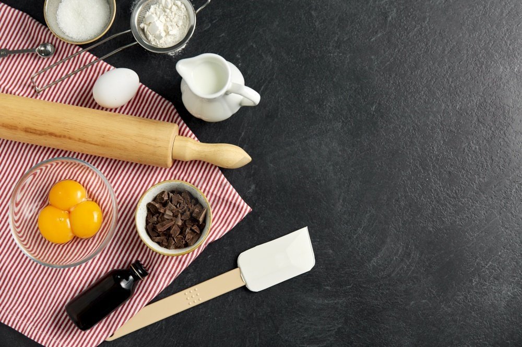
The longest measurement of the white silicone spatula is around 0.279 m.
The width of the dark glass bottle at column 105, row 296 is 0.040 m.
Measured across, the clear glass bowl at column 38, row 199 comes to 0.131 m.
